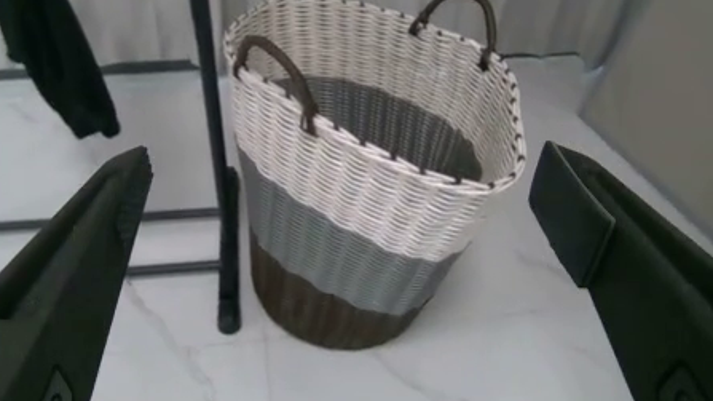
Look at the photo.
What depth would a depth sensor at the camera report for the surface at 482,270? 40.4 inches
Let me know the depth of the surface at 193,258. 38.8 inches
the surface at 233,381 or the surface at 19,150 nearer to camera The surface at 233,381
